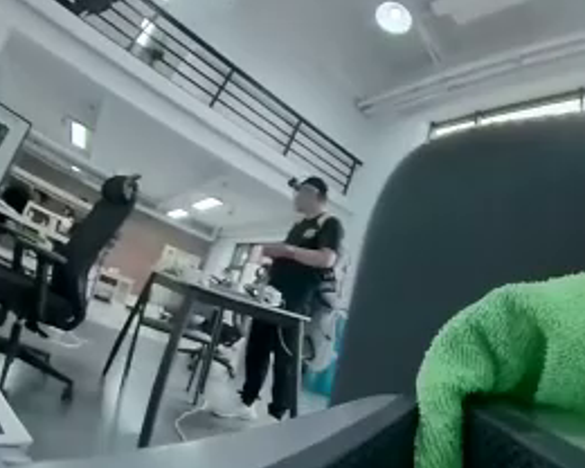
Tell me how far it is between the spot at (x=496, y=39) and the spot at (x=545, y=10). Answer in feet. Reply in plain English. The spot at (x=496, y=39) and the spot at (x=545, y=10) are 3.0 ft apart.
How far is the spot at (x=340, y=167) from where the picture was taken? Answer in feet. Reply in plain English. The spot at (x=340, y=167) is at a depth of 19.6 ft.
Can you see whether the spot at (x=273, y=100) or the spot at (x=219, y=316) is farther from the camera? Reply in plain English. Comparing the spot at (x=273, y=100) with the spot at (x=219, y=316), the object at greater depth is the spot at (x=273, y=100).
Give me the depth of the spot at (x=496, y=39). Answer in feet. Reply in plain English. The scene depth at the spot at (x=496, y=39) is 13.3 ft.
What's the spatial distance between the spot at (x=462, y=70) and the spot at (x=273, y=100)? Answer in feet. Reply in plain English. The estimated distance from the spot at (x=273, y=100) to the spot at (x=462, y=70) is 9.6 ft.
Do you think the spot at (x=545, y=10) or the spot at (x=372, y=334) is closer to the camera? Reply in plain English. Of the spot at (x=372, y=334) and the spot at (x=545, y=10), the one nearer the lens is the spot at (x=372, y=334).
For the log: distance between the spot at (x=340, y=167) and the spot at (x=219, y=316)? Answer in feet. Reply in plain English. Straight-line distance, the spot at (x=340, y=167) to the spot at (x=219, y=316): 13.3 ft.
Quick one: depth of the spot at (x=462, y=70)? Answer in feet. Reply in plain English. Measured from the camera, the spot at (x=462, y=70) is 14.0 ft away.
